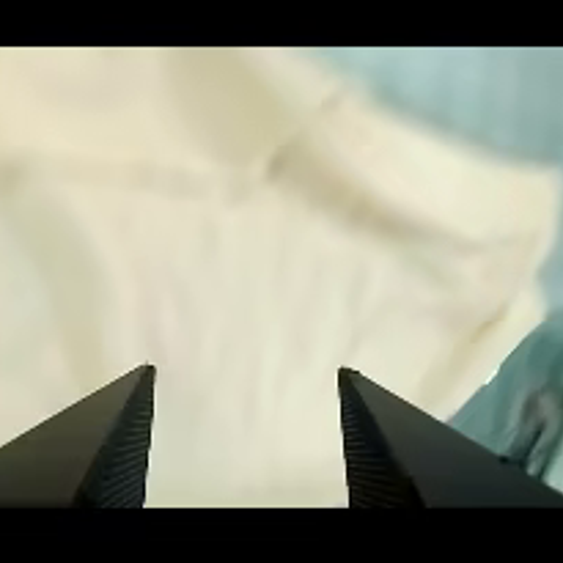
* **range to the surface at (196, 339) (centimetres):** 41.2
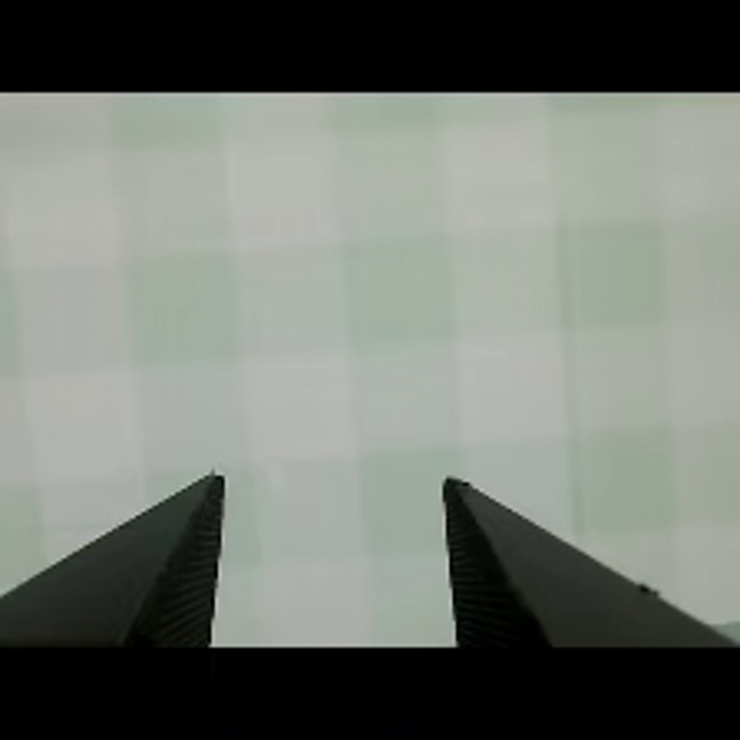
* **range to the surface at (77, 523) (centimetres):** 29.9
